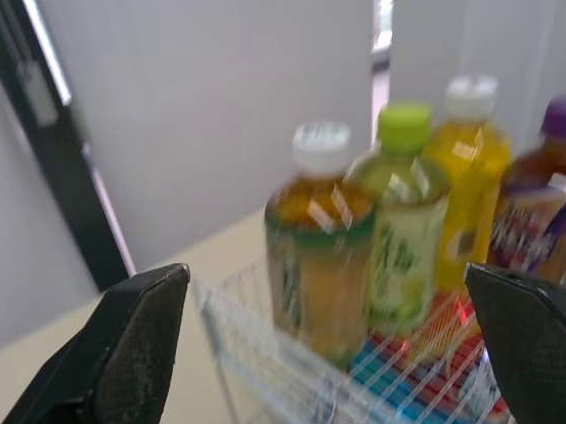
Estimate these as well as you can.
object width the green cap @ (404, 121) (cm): 2.9
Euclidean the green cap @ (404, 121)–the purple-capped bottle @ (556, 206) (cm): 10.2
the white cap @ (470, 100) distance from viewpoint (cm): 25.2
